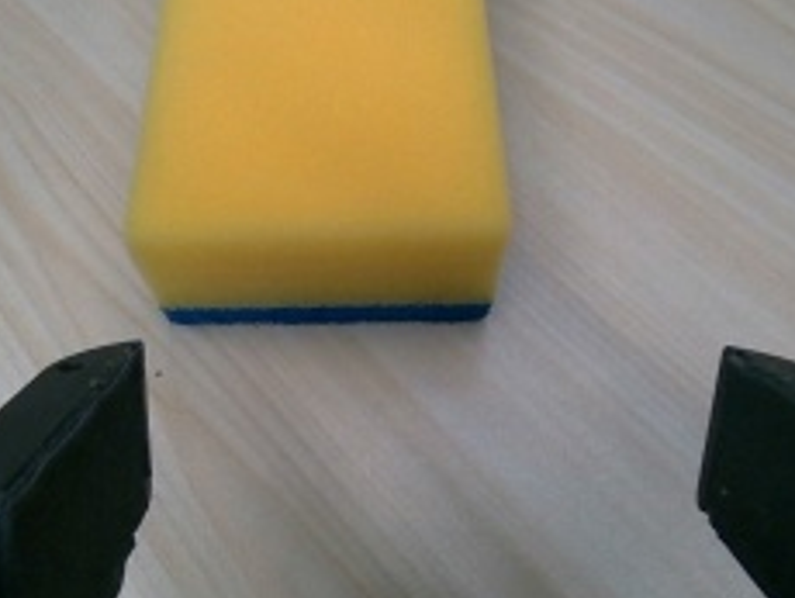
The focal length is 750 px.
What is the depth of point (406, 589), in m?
0.138
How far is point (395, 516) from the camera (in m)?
0.143
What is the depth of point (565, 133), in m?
0.180
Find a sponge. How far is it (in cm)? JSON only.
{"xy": [323, 105], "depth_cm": 14.5}
